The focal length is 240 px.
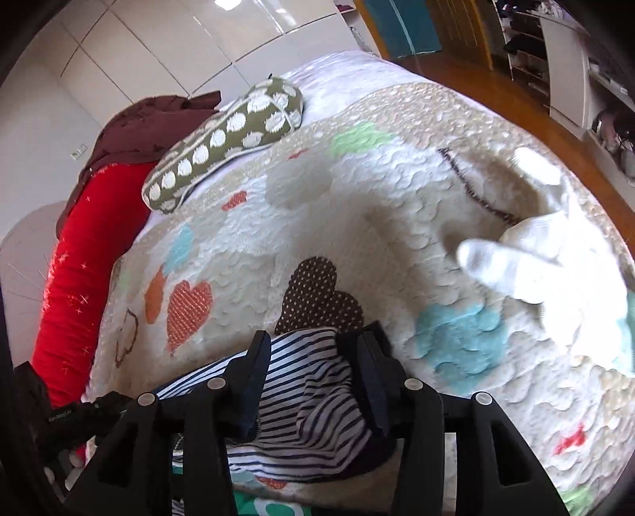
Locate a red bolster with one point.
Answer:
[79, 254]

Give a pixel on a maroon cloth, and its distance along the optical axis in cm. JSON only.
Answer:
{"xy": [147, 123], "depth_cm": 51.4}

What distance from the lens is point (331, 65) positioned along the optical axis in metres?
0.592

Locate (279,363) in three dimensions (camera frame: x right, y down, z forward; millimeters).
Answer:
(-22, 61, 156)

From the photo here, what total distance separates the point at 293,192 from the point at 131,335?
1.129ft

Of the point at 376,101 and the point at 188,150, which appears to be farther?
the point at 188,150

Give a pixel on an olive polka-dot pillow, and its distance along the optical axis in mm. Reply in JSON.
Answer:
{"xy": [226, 139], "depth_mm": 356}

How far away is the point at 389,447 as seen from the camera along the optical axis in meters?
0.104

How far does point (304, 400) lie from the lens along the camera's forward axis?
0.136 m

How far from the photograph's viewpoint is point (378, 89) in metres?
0.322

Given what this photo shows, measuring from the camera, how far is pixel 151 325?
28.7 cm

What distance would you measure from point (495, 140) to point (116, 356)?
0.618 meters

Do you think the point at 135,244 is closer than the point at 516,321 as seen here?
No

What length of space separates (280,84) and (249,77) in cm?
146.3

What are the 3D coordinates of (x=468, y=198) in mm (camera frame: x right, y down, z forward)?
(116, -56, 150)

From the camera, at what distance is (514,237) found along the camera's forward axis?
0.298 feet

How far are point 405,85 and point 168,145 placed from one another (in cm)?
62.9

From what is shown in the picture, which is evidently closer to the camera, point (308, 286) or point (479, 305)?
point (479, 305)

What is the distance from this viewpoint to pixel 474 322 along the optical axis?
11.4 cm

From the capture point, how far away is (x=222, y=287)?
0.242 m
